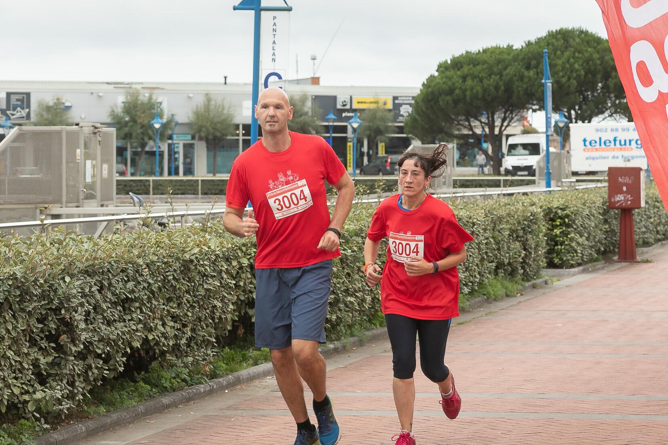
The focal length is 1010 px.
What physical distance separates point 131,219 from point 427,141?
191 ft

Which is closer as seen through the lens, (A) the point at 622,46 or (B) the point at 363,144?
(A) the point at 622,46

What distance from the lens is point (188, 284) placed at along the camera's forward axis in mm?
7490

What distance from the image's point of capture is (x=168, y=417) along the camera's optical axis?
6.90 metres

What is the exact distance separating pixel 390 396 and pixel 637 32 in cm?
488

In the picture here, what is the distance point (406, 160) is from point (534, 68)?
57.6 m

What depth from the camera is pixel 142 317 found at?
686cm

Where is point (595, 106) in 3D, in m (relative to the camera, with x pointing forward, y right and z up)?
(60.67, 15.69, 6.95)

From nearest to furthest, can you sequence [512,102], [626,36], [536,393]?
[626,36]
[536,393]
[512,102]

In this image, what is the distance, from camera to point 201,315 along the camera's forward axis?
7.70 metres

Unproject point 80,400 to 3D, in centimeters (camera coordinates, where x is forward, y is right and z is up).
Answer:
(641, -162, -114)

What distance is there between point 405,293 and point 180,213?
3.94 m

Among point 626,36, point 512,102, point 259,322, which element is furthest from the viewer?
point 512,102

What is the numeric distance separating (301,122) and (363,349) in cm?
5336

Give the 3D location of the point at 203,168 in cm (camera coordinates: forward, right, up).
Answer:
(6751, -877, 364)

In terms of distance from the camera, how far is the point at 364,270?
18.6ft

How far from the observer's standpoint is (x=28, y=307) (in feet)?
19.1

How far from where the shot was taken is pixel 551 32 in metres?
63.6

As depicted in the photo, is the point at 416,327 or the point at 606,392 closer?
the point at 416,327

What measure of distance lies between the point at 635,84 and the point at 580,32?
62.3 metres

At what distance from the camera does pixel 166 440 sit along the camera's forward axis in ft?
20.4

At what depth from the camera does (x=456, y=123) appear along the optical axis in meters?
65.1

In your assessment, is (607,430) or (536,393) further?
(536,393)
